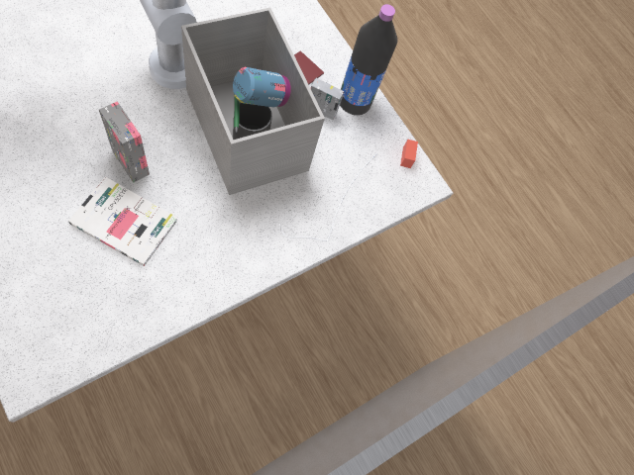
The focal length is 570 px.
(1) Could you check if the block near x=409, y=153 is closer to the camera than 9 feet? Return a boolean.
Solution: true
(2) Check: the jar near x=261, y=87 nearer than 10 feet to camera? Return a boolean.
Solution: true
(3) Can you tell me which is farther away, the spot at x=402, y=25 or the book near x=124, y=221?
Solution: the spot at x=402, y=25
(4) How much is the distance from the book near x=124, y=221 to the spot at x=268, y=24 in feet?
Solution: 1.8 feet
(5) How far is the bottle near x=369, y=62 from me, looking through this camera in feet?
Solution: 4.1 feet
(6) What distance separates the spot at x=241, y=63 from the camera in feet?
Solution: 4.5 feet
